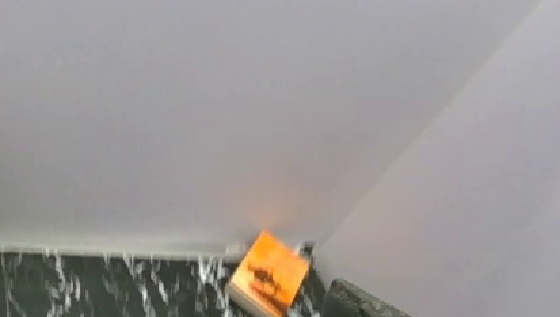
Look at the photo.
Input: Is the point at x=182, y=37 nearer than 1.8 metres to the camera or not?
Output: yes
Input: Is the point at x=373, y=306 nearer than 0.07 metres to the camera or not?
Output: no
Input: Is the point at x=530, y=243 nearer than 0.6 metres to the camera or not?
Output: no
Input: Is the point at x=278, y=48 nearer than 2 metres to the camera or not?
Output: yes
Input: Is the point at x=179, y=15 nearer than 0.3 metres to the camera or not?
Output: no
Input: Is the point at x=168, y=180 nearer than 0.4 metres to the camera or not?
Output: no
